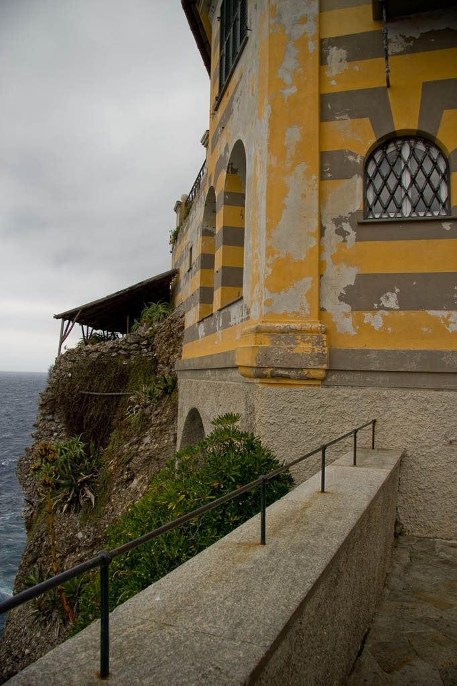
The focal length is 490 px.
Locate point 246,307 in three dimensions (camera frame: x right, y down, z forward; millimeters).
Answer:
(248, -473, 6594)

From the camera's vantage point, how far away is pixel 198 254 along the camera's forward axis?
1149 cm

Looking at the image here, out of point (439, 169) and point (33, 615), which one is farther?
point (33, 615)

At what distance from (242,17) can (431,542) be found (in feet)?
26.6

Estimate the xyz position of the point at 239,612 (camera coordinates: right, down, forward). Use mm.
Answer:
(46, 1121, 2037)

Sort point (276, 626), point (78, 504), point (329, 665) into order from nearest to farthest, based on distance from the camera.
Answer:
point (276, 626), point (329, 665), point (78, 504)

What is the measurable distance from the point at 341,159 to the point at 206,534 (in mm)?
4514

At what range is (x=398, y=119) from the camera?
5.81 meters

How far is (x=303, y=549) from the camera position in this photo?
2.72m

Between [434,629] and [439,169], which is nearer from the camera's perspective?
[434,629]

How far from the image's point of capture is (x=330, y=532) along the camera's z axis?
2.96m

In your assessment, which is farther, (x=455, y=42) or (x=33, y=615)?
(x=33, y=615)

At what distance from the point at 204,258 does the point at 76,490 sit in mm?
6943

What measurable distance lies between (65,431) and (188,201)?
7802 mm

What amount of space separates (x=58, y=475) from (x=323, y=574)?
12.0 metres

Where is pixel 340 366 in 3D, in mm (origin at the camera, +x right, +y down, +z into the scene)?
(1290, 275, 5668)

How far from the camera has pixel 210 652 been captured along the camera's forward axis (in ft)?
5.73

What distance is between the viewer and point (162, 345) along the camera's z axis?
13672 mm

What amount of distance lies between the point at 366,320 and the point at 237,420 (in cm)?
188

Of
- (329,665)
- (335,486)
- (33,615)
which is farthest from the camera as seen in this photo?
(33,615)

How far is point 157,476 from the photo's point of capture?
19.9ft

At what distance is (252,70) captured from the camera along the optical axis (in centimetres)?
690

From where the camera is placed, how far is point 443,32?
18.9ft
